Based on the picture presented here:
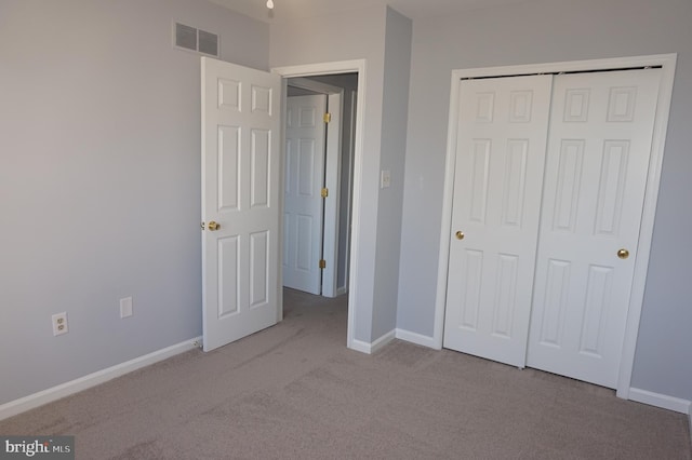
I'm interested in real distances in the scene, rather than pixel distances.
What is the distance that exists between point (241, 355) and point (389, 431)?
1.29 m

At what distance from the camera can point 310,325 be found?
3986mm

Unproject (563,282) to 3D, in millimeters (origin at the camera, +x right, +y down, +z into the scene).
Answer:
(1450, 349, 3131)

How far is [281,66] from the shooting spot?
3.69 metres

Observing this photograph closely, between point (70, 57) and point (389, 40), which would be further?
point (389, 40)

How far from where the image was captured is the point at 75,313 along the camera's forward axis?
2.70 meters

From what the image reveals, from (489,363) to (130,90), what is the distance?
2.99 m

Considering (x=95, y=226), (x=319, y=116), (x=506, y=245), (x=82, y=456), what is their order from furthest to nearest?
(x=319, y=116)
(x=506, y=245)
(x=95, y=226)
(x=82, y=456)

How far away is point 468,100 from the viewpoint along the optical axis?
331 cm

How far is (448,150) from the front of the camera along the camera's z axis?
339 centimetres

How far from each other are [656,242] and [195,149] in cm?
298

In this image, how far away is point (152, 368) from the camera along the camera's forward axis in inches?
121

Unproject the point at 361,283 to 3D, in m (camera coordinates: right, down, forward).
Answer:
(0.12, 0.40, 3.47)

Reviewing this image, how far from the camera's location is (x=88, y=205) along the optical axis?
268cm

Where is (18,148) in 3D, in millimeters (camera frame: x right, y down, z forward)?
(-1643, -410, 2363)

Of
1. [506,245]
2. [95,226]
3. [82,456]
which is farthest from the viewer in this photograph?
[506,245]

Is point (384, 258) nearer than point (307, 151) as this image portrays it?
Yes

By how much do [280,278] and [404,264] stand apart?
1.08 meters

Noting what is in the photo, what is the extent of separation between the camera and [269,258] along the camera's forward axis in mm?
3803

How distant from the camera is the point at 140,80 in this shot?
287 centimetres

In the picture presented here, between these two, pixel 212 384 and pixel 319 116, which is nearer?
pixel 212 384

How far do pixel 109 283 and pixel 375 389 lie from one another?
69.2 inches

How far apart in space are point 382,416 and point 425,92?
2.25m
